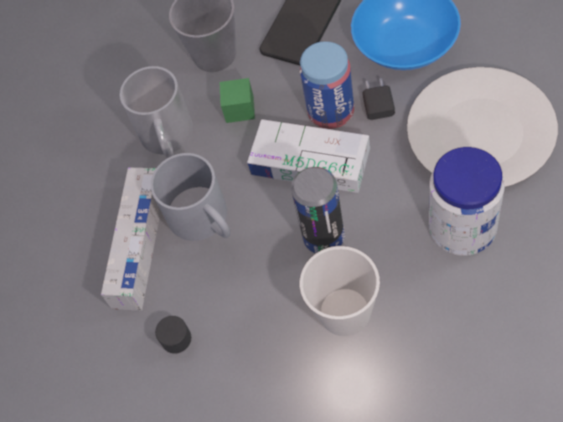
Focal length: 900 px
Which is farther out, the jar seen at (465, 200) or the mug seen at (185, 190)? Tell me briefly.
Probably the mug.
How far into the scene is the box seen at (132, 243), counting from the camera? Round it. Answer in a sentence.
It's 112 centimeters away.
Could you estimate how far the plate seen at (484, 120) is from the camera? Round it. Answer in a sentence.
Its depth is about 119 centimeters.
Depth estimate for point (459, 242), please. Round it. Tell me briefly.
Approximately 107 centimeters.
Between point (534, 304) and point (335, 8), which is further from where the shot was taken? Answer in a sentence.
The more distant is point (335, 8).
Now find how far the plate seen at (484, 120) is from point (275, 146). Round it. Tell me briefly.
Looks like 28 centimeters.
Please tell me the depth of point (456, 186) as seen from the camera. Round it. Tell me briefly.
Close to 101 centimeters.
